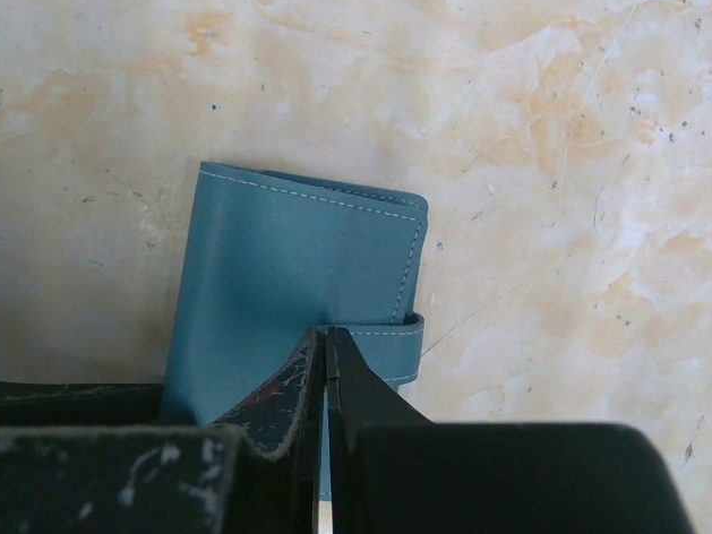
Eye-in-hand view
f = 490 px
* **depth reading for pixel (358,263):** 15.5cm.
* **pixel (342,433) depth value:** 7.3cm.
* **camera-to-pixel (31,129) distance:** 14.1cm.
* **camera range to pixel (468,405):** 19.3cm.
